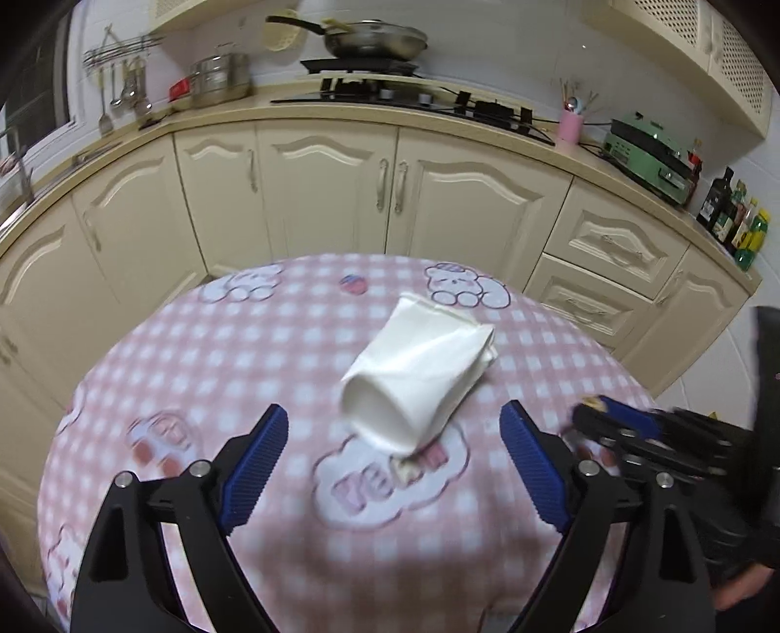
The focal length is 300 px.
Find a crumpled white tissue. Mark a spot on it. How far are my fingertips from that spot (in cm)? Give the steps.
Where the fingertips would meet: pixel (391, 404), depth ≈ 13.1 cm
Crumpled white tissue: pixel (419, 372), depth ≈ 14.7 cm
Forward = object depth - fingertip depth = 14.7 - 13.1 = 1.6 cm
Right of the fingertips ≈ 1.3 cm
Down from the fingertips ≈ -1.2 cm
Straight-line distance = √(forward² + right² + down²) = √(1.6² + 1.3² + (-1.2)²) = 2.4 cm
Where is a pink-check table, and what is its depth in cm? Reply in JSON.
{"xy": [194, 351], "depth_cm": 19.0}
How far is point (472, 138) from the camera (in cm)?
52.5
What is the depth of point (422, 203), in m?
0.684
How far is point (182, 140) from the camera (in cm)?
67.0
